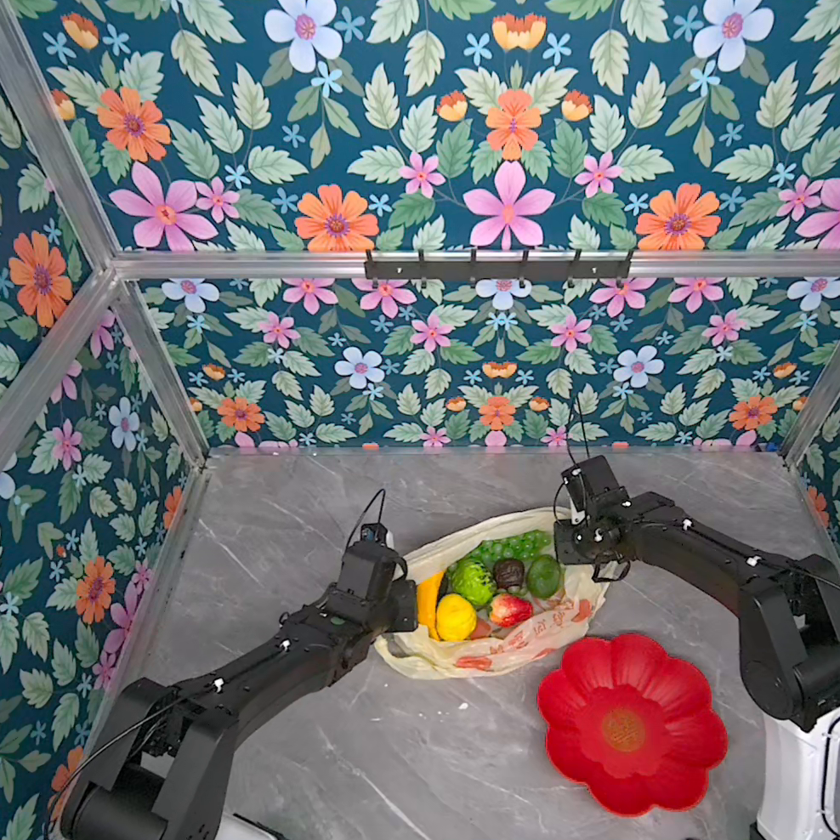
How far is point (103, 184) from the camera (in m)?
0.87
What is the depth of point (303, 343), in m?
1.08
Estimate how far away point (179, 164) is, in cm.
84.3
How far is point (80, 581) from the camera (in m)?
0.92
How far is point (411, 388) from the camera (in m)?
1.16
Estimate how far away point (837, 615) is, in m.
0.55
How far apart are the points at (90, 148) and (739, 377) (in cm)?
107.6
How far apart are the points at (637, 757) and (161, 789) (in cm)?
64.0
